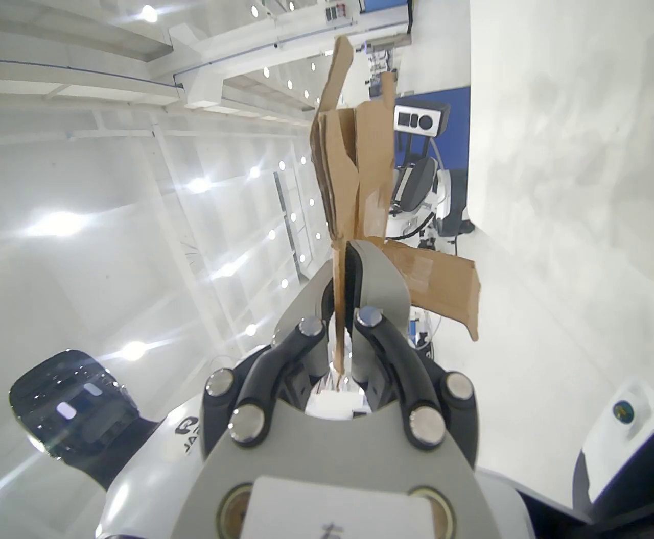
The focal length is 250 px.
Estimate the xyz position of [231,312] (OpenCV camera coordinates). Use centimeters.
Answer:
(-223.2, 122.6, 517.7)

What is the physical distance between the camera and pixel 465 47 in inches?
86.67

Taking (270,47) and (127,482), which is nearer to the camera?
(127,482)

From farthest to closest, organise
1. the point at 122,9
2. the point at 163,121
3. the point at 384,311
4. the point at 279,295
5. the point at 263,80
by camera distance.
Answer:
the point at 279,295
the point at 263,80
the point at 163,121
the point at 122,9
the point at 384,311

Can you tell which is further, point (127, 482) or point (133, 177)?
point (133, 177)

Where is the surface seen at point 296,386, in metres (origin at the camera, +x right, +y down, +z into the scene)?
(-0.013, 0.042, 0.077)

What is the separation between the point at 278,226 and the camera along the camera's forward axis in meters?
6.292

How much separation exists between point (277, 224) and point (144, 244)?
2.950m

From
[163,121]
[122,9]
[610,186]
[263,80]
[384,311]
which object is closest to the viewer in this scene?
[384,311]

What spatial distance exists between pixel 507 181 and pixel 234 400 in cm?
51.7

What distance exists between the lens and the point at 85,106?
3234 mm

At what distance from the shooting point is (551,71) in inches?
11.32

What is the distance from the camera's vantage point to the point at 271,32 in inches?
157.49

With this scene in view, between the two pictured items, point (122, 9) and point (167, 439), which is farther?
point (122, 9)

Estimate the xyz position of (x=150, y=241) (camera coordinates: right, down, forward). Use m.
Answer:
(-3.222, -0.229, 4.088)

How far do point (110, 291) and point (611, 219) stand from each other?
5106 millimetres

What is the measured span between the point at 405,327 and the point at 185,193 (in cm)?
535.0

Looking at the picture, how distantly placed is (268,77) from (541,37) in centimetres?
633.5

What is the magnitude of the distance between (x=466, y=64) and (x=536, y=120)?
2634 mm

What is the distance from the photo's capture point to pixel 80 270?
10.709 ft

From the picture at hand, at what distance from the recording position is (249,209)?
219.44 inches

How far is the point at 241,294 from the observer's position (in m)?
5.380

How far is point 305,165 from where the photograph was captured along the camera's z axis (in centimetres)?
695.2
